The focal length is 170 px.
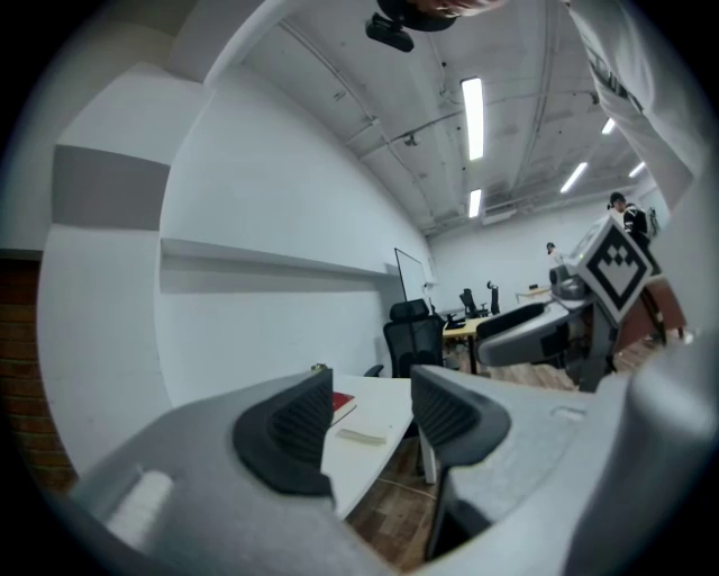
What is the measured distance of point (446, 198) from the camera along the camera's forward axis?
315.9 centimetres

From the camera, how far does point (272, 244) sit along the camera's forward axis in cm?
69.1

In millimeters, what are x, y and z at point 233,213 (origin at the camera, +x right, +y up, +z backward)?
(-530, 301, -547)

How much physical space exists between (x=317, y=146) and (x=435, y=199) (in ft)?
9.322

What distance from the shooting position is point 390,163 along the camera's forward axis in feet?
6.708

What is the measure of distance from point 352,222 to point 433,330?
109.0 centimetres

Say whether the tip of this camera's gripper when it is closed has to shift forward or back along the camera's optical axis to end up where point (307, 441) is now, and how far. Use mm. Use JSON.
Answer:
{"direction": "back", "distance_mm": 46}

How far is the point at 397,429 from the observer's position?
442 mm

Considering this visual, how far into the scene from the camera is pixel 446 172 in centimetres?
242.4

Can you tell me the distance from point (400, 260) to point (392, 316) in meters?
0.578

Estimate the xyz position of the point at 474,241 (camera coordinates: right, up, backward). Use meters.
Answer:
(2.883, 1.226, -3.910)

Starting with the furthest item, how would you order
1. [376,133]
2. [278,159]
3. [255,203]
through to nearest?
[376,133] > [278,159] > [255,203]

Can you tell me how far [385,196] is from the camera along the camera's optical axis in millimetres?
2318

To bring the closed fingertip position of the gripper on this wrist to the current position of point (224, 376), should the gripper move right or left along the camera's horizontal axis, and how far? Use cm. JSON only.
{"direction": "left", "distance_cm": 57.8}

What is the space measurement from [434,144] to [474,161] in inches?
37.08

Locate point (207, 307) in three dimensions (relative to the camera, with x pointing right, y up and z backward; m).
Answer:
(-0.636, -0.080, -0.535)

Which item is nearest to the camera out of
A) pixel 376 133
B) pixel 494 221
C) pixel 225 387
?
pixel 225 387

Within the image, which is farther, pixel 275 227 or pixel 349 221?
pixel 349 221

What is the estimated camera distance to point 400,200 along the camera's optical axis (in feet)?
9.570

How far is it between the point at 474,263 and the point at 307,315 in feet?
14.308

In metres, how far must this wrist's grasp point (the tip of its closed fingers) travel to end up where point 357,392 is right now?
0.799

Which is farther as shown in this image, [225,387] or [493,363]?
[225,387]

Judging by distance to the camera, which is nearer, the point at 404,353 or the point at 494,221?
the point at 404,353

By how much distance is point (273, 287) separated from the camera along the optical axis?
0.818m

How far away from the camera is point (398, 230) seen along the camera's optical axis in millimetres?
2398

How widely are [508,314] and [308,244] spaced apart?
2.932 ft

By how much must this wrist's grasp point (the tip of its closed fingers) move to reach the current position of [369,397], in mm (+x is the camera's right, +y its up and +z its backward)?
(11, -443, -576)
